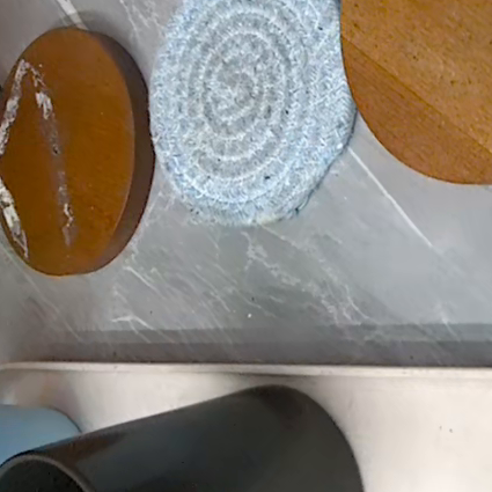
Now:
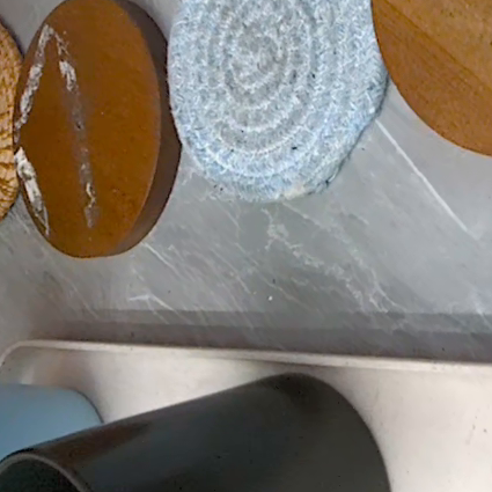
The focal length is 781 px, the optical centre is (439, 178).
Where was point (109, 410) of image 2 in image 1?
[91, 425]
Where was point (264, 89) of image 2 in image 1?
[240, 122]
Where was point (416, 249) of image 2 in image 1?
[386, 266]
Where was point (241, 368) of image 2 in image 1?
[221, 381]
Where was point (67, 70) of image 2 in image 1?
[44, 100]
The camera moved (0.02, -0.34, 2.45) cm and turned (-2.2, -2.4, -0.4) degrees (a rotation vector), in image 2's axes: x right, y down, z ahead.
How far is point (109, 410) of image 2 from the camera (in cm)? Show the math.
Same point in image 1: (91, 425)
Lens distortion: small, but non-square pixels can throw off triangulation
Depth ≈ 34.4 cm
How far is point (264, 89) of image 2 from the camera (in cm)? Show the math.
Same point in image 1: (240, 122)
Lens distortion: small, but non-square pixels can throw off triangulation
Depth ≈ 28.8 cm
